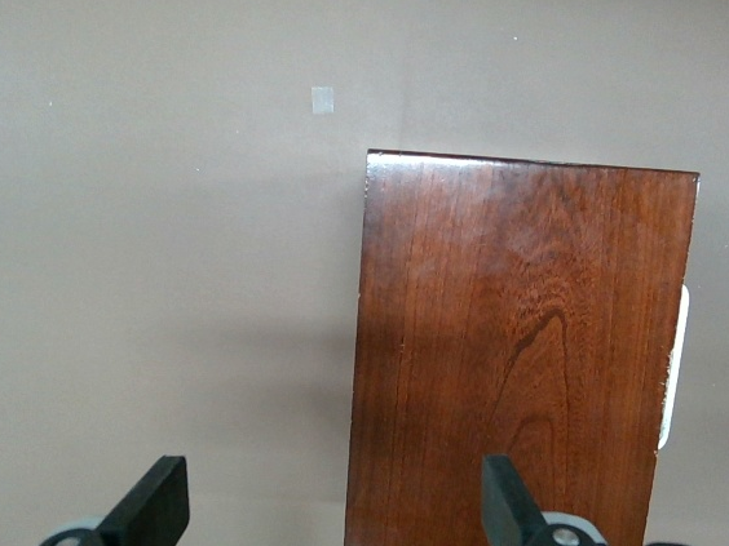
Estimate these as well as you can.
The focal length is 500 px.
Point (437, 498) or point (219, 319): which one is nearer the camera? Answer: point (437, 498)
From where the camera stands, is point (207, 251) or point (619, 208) closer? Answer: point (619, 208)
Seen from the camera, which is farther off, point (613, 474) or point (155, 300)? Answer: point (155, 300)
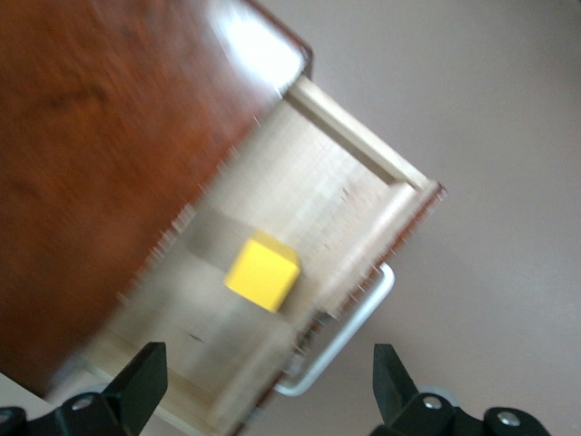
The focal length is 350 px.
Point (542, 168) or point (352, 275): which one is nearer the camera? Answer: point (352, 275)
From where the camera stands, is point (212, 216) or point (54, 15) closer? Answer: point (54, 15)
Seen from the camera, which is farther off, point (202, 239) or point (21, 231)? Answer: point (202, 239)
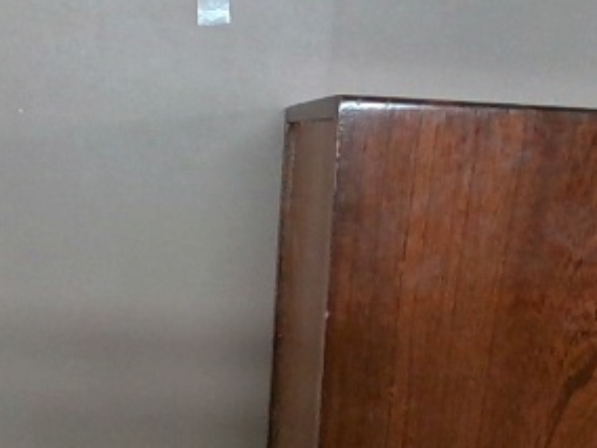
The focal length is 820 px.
From where the camera stands, is point (225, 402) or point (448, 425) closer? Answer: point (448, 425)
Seen from the camera, which is farther off, point (209, 207) or point (595, 253)? Answer: point (209, 207)
